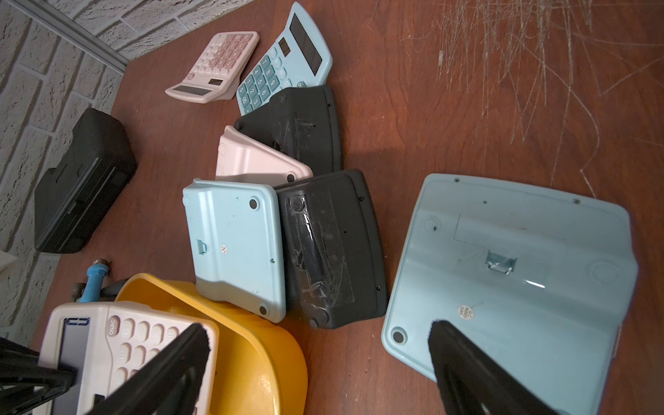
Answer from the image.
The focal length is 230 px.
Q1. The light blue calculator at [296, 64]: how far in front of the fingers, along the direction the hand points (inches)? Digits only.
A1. 10.3

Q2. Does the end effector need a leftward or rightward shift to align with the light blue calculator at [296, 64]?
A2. left

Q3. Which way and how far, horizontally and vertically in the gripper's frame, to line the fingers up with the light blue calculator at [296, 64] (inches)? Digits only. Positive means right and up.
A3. [-1.3, 4.1]

